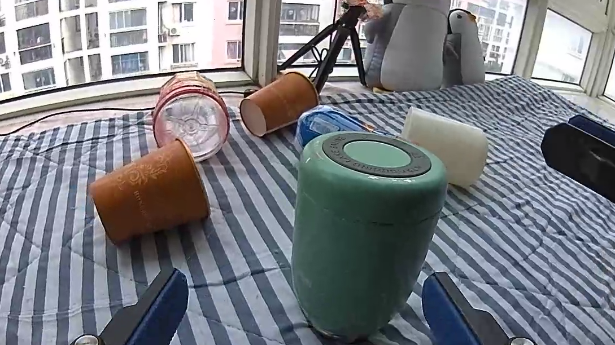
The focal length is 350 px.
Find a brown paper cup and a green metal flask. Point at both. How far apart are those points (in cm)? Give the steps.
Brown paper cup: at (157, 191), depth ≈ 24.2 cm
Green metal flask: at (371, 194), depth ≈ 14.4 cm
Offset across the image ≈ 13.7 cm
Depth offset = 24.2 - 14.4 = 9.8 cm
Distance = √(offset across the image² + depth offset²) = √(13.7² + 9.8²) = 16.8 cm
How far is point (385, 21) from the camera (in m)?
0.648
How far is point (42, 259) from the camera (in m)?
0.222
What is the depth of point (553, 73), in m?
1.149
